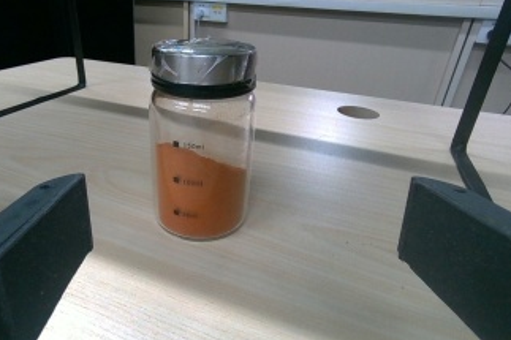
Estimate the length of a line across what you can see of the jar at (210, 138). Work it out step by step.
Physical size ≈ 5.9 cm
Opposite edges: (151, 137), (252, 140)
Apparent size = √((252 - 151)² + (140 - 137)²) = 101 px
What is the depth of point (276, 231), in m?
0.231
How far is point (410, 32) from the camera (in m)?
1.458
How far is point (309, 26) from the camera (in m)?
1.606
